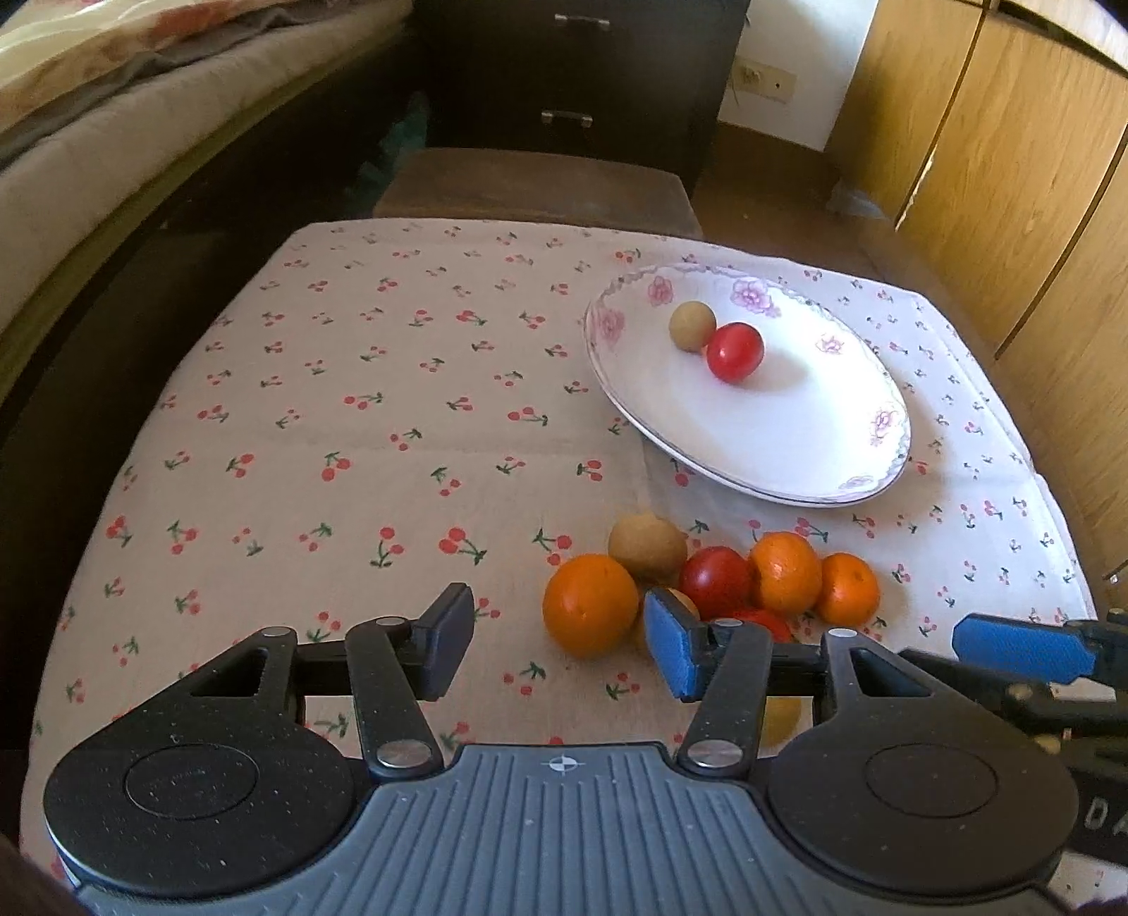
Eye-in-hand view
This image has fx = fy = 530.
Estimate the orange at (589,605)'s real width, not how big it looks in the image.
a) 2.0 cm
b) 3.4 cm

b

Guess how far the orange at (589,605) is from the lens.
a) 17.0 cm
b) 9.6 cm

a

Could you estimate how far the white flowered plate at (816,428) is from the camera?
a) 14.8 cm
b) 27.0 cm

b

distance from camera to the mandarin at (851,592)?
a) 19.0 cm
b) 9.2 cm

a

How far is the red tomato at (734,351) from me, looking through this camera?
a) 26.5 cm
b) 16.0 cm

a

